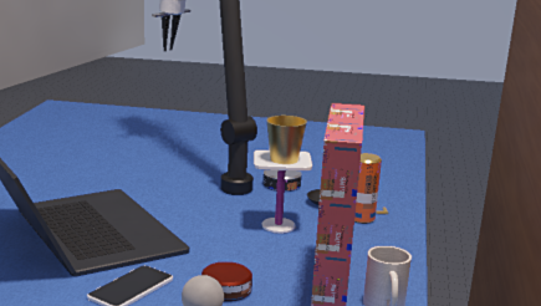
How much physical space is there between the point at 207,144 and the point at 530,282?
0.899 meters

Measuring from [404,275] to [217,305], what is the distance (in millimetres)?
300

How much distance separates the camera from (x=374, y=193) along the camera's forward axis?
1634 millimetres

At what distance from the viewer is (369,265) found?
130.1 cm

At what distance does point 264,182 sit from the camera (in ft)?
5.966

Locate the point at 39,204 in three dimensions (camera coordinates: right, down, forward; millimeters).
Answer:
(-477, 106, 1628)

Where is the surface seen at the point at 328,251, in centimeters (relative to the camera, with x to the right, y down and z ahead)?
(8.9, 15.2, 125.3)

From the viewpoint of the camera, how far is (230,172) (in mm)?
1766

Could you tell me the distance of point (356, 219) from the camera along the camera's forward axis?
1.649 metres

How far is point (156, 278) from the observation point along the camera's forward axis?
1356 mm

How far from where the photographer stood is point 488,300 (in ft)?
6.670

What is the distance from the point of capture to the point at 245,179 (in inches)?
69.36

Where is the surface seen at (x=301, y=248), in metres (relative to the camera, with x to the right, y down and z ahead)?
(0.058, 0.179, 1.524)

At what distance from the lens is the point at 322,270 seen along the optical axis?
4.147ft
